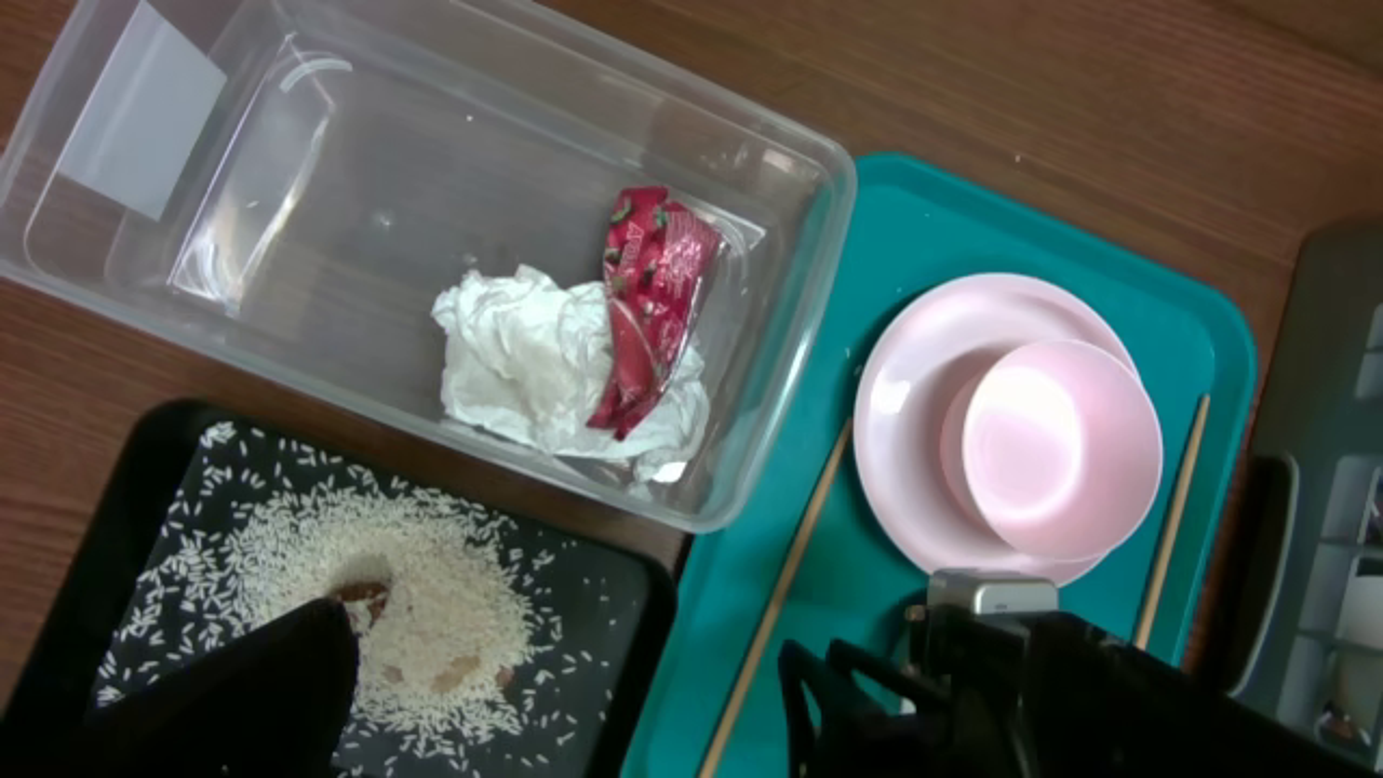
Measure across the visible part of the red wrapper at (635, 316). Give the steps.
Physical size ≈ 12.1 cm
Opposite edges: (598, 426), (674, 203)
Apparent size = √((674 − 598)² + (426 − 203)²) = 236 px
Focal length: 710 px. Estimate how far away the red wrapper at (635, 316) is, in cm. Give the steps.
Distance from the camera = focal length × physical size ÷ apparent size = 710 × 12.1 ÷ 236 = 36.4 cm
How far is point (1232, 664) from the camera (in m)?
0.41
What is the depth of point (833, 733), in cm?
25.5
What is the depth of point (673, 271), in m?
0.35
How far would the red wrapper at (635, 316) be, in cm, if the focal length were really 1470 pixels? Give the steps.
Distance from the camera = focal length × physical size ÷ apparent size = 1470 × 12.1 ÷ 236 = 75.4 cm
